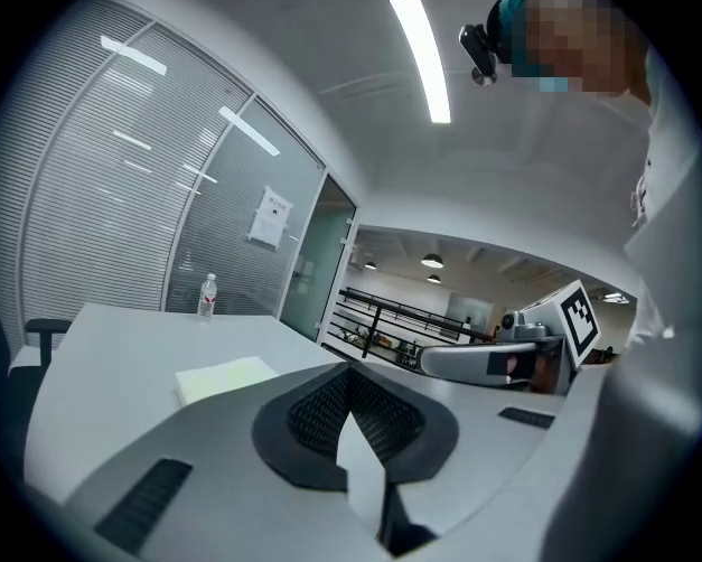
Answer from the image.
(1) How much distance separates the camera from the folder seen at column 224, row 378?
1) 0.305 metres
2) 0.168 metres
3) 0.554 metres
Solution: 1) 0.305 metres
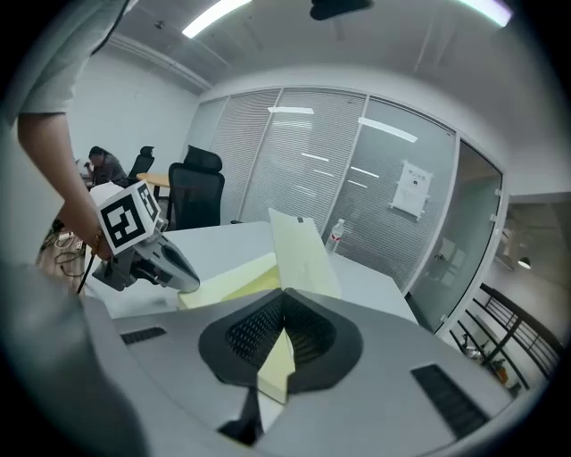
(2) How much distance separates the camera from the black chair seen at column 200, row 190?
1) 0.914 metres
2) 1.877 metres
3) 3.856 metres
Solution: 1) 0.914 metres
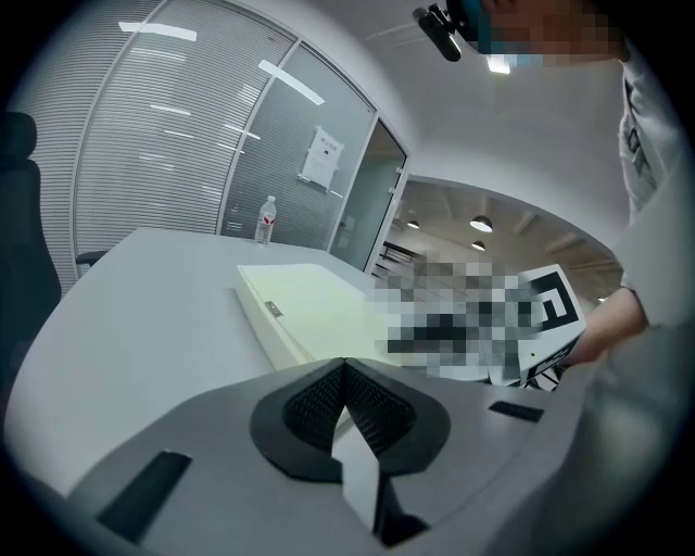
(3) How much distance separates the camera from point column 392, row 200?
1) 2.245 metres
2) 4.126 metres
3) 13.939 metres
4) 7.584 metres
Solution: 1) 2.245 metres
